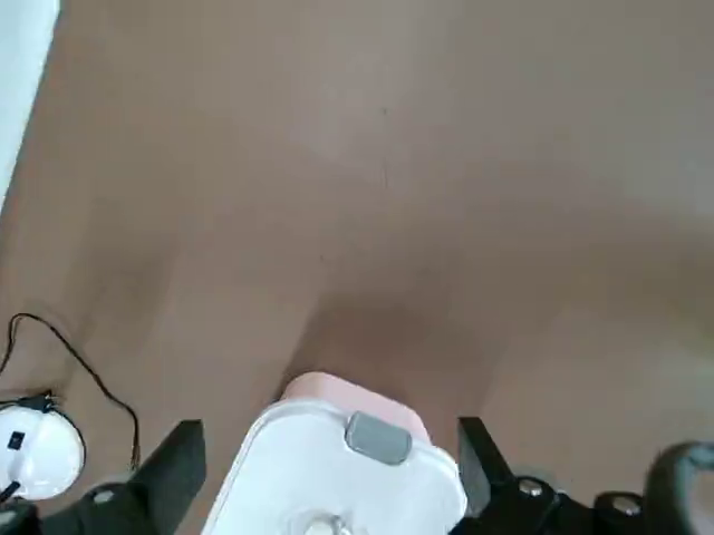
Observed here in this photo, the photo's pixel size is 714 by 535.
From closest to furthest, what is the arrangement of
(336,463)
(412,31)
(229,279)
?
(336,463) < (412,31) < (229,279)

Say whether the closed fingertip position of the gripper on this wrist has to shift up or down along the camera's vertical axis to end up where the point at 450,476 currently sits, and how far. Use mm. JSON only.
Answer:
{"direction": "down", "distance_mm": 150}

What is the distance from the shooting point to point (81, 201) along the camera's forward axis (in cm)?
52.0

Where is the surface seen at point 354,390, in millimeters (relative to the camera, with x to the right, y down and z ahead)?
(-5, 150, 533)

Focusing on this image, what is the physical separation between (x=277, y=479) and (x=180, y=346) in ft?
0.755

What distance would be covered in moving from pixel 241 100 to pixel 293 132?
70 millimetres

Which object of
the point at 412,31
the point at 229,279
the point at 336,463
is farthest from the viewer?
the point at 229,279

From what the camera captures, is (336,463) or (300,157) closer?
(336,463)

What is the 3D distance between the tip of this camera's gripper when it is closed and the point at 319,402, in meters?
0.274

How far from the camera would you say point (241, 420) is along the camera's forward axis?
22.80 inches

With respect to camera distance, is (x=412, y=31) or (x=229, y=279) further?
(x=229, y=279)

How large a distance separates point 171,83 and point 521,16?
0.407 m

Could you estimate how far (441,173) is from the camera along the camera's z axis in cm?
51.8

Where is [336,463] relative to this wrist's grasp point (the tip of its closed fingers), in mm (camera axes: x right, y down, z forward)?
(-13, 134, 263)

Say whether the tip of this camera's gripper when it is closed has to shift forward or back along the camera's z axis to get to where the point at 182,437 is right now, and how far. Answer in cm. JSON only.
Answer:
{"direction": "back", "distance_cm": 3.2}

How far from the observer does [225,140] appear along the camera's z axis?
50.8cm

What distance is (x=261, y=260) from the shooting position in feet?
1.762

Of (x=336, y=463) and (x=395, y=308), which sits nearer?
(x=336, y=463)

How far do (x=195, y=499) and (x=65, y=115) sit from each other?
1.735 ft

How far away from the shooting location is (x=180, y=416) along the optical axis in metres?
0.576

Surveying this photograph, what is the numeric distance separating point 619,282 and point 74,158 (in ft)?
2.261

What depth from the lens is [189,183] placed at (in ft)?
1.698

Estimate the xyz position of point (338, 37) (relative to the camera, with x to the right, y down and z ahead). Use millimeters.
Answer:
(-23, -264, 487)

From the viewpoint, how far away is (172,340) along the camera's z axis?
1.823 feet

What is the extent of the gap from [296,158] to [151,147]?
0.172m

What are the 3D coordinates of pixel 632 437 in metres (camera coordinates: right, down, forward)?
(0.377, 0.232, 0.591)

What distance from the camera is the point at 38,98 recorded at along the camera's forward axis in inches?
19.59
